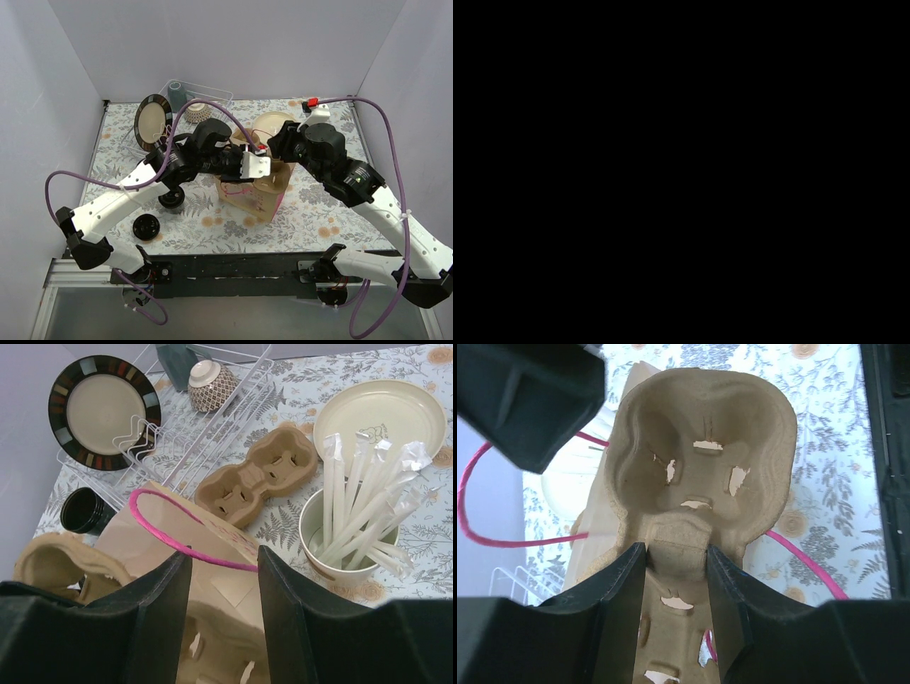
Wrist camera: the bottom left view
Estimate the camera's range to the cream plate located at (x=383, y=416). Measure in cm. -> Its depth is about 48.0 cm.
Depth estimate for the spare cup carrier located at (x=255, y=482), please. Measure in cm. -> 45.3 cm from the camera.
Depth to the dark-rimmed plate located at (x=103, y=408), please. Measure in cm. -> 55.6 cm or so.
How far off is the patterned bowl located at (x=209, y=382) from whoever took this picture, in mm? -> It's about 564 mm away.
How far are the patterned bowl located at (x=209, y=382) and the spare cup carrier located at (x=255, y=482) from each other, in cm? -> My estimate is 25.7 cm.
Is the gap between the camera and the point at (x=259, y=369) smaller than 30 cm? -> no
